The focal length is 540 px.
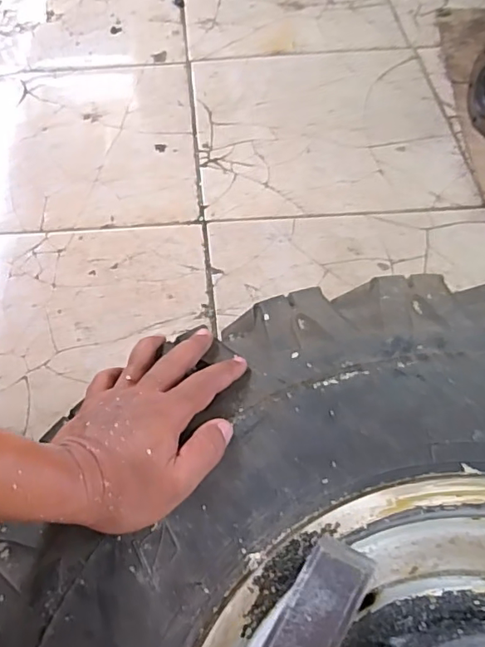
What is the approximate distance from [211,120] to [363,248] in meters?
0.34

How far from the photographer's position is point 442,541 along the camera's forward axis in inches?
16.27

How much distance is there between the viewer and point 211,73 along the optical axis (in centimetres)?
98.4

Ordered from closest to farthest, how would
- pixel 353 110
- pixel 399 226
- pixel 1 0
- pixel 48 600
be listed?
pixel 48 600
pixel 399 226
pixel 353 110
pixel 1 0

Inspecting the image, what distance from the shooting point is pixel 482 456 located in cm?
39.8

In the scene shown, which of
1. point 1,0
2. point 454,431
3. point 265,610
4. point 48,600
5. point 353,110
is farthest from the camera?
point 1,0

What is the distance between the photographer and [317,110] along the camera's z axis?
0.92 metres

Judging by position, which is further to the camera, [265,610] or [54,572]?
[265,610]

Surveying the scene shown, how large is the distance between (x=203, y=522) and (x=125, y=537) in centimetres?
5.0

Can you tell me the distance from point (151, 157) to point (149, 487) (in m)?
0.65

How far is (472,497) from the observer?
1.304 feet

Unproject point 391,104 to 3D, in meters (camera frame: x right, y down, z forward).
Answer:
(0.237, -0.359, 0.956)

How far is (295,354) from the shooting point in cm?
41.2

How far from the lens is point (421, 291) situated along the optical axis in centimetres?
46.9

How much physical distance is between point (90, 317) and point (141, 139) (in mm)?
353

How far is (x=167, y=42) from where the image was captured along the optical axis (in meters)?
1.04

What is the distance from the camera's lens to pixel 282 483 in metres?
0.36

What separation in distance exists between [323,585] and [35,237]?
603 millimetres

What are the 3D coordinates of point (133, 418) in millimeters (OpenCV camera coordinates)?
(-71, 61, 335)

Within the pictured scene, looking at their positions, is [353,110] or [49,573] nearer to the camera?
[49,573]

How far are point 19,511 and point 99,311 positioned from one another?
0.43 meters

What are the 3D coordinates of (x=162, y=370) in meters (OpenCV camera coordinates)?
(-0.059, 0.035, 0.375)
